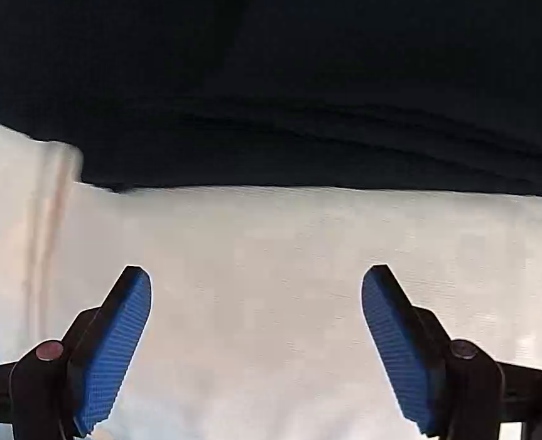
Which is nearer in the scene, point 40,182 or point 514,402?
point 514,402

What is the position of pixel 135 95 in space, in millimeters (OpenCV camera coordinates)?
(-85, -77, 223)

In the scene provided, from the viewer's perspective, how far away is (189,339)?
0.215 meters

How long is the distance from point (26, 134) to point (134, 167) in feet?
0.371

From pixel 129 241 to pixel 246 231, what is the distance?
76mm

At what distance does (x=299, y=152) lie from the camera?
0.624 ft

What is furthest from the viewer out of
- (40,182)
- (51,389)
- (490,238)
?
(40,182)

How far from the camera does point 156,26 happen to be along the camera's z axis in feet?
0.709

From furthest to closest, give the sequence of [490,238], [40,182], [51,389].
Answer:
[40,182] > [490,238] > [51,389]

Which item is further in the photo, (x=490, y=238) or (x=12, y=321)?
(x=12, y=321)

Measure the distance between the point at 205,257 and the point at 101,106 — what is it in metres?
0.121

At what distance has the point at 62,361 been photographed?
0.074 meters

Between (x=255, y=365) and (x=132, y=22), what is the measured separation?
0.227 metres

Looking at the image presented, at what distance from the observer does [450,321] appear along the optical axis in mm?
183

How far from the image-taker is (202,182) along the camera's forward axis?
8.16 inches

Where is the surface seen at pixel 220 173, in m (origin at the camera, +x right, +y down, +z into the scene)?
(-0.027, -0.024, 0.203)

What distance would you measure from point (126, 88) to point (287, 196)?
125 mm

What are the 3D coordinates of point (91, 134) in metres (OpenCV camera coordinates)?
(-0.118, -0.054, 0.230)

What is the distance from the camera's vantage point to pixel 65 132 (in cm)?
23.6

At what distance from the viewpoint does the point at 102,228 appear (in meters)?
0.231

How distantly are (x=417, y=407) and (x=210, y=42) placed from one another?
20.9 cm

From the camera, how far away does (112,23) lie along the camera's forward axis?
22.0 centimetres

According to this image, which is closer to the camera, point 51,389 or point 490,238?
point 51,389
